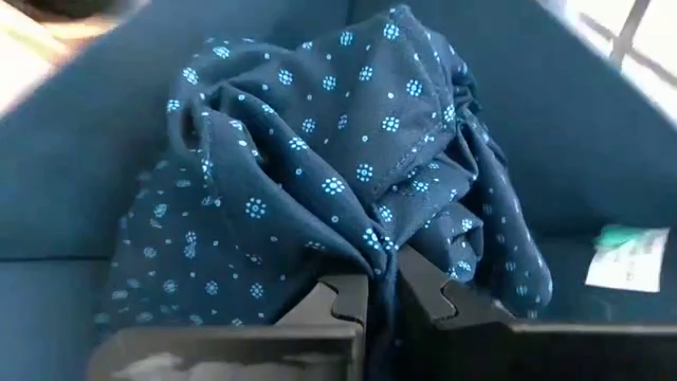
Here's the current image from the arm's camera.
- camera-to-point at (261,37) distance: 207 mm.
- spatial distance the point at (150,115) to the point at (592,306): 279 mm.
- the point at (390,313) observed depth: 81 mm.
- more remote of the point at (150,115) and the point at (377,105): The point at (150,115).
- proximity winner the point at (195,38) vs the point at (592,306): The point at (195,38).
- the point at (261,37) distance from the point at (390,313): 187 mm.
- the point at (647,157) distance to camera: 197 mm.
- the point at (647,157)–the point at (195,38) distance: 260 mm.
